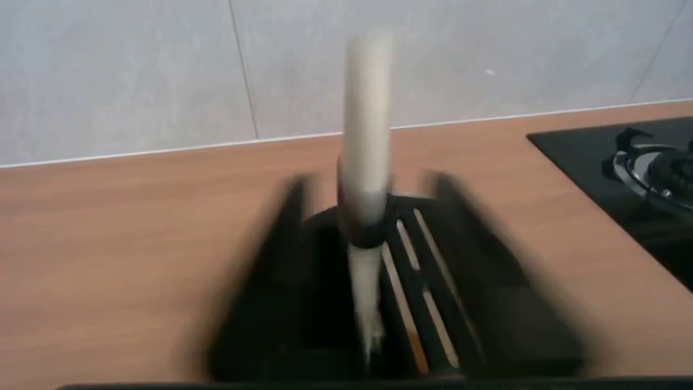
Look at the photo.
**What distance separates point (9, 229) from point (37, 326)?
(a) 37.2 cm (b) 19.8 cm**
(b) 19.8 cm

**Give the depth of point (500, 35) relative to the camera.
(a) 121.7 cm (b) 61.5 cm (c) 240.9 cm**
(b) 61.5 cm

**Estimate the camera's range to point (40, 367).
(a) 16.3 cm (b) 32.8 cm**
(b) 32.8 cm

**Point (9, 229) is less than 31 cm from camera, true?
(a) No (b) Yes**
(a) No

